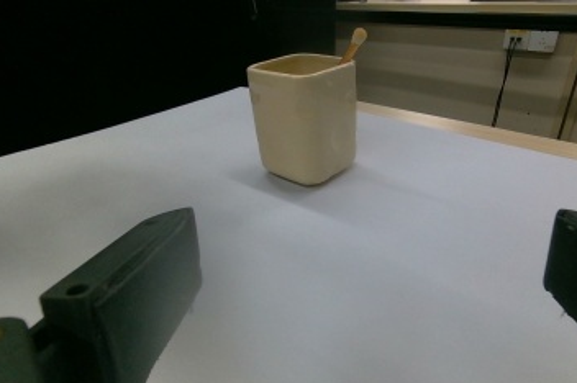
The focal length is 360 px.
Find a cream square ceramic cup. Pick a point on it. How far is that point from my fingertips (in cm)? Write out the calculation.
Where the fingertips would meet: at (367, 223), depth ≈ 11.2 cm
Cream square ceramic cup: at (302, 85), depth ≈ 29.5 cm
Ahead = object depth − fingertip depth = 29.5 − 11.2 = 18.3 cm
Right of the fingertips ≈ -3.9 cm
Down from the fingertips ≈ -10.1 cm
Total distance = √(ahead² + right² + down²) = √(18.3² + (-3.9)² + (-10.1)²) = 21.3 cm
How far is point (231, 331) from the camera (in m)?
0.214
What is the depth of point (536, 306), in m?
0.219
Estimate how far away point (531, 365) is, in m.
0.187
